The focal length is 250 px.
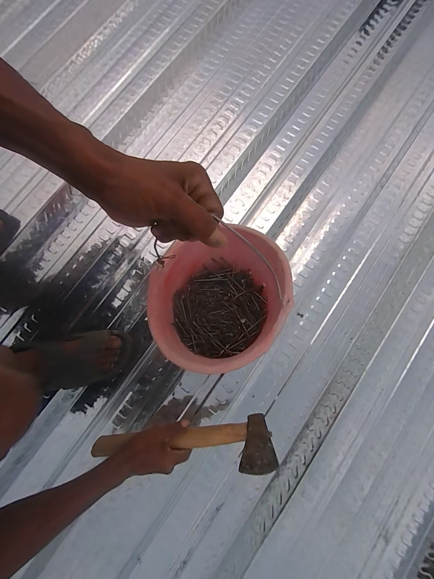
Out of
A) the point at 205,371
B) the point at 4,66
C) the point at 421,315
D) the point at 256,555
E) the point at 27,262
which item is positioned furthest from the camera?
the point at 27,262

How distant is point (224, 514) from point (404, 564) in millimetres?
405

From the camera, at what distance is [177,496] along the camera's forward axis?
0.543 m

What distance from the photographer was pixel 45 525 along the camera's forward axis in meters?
0.345

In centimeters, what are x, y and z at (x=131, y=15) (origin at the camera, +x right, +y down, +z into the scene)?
(-28.0, -90.0, 81.8)

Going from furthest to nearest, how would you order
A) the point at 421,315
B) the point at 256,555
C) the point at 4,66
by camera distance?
the point at 421,315 > the point at 256,555 > the point at 4,66

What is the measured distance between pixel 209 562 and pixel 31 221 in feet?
2.954

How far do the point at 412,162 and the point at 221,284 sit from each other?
667 mm

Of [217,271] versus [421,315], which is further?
[421,315]

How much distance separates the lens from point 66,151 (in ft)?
0.677

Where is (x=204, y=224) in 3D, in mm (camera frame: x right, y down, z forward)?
(-10, -54, 209)

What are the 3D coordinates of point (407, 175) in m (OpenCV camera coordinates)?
(0.532, -0.319, 0.694)

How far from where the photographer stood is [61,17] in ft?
2.532

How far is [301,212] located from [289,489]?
2.054 ft

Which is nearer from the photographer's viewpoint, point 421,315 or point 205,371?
point 205,371

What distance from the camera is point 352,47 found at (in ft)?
2.563

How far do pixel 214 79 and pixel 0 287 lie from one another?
839 millimetres

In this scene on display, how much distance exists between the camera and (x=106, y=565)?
0.510 meters

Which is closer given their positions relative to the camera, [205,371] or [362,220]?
[205,371]

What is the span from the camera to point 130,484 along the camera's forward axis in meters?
0.522

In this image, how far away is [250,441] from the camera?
40.8 cm

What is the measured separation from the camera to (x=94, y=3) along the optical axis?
0.810 metres

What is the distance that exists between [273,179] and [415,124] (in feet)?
1.380
